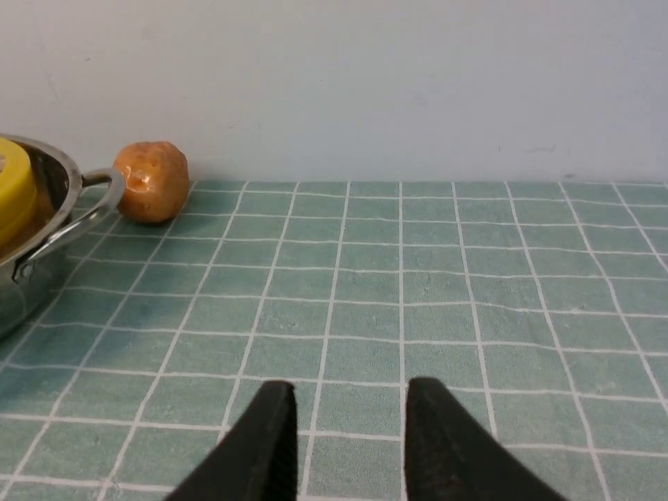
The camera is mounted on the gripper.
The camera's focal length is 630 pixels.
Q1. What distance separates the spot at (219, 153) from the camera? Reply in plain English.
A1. Somewhere near 58.5 centimeters.

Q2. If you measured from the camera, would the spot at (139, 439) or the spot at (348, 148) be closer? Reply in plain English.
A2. The spot at (139, 439) is closest.

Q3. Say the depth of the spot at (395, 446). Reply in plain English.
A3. Looks like 31.9 centimeters.

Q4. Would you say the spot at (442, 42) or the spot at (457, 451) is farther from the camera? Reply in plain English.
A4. That's the spot at (442, 42).

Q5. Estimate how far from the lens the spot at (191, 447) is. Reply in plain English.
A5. Depth: 32.3 centimeters.

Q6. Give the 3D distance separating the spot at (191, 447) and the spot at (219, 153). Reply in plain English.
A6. It's about 32.6 centimeters.

